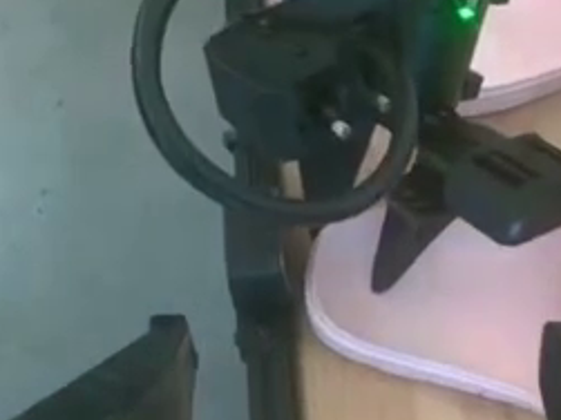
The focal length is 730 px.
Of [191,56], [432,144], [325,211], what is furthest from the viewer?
[191,56]

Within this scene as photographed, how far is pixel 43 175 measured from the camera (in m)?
1.340

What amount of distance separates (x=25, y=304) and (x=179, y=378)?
3.963ft

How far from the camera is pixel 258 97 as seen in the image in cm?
24.7

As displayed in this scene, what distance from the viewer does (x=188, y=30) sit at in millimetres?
1473

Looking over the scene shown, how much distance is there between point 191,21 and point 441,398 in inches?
49.77

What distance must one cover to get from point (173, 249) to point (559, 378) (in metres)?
1.184

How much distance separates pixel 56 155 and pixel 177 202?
0.252m

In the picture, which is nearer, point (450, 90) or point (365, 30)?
point (365, 30)

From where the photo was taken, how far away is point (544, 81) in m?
0.396

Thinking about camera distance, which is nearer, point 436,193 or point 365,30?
point 365,30

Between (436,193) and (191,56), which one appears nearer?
(436,193)

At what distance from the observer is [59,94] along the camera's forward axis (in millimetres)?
1421

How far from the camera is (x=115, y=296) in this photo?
1.222 meters

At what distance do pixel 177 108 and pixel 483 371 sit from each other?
112.8 centimetres

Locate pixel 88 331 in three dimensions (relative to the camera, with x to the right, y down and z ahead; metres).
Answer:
(-0.312, 0.200, 1.195)

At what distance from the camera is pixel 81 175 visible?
133.6 cm

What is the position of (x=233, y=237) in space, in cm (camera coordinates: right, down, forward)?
(-2.0, 1.2, 32.0)

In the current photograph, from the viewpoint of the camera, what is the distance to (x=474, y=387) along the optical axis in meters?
0.330

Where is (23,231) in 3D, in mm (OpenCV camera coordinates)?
(-447, 38, 1288)

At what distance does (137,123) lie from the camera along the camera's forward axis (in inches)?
54.45

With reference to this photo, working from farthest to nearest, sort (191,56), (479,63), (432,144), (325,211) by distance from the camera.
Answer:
(191,56) → (479,63) → (432,144) → (325,211)

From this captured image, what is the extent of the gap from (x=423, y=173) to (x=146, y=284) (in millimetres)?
989
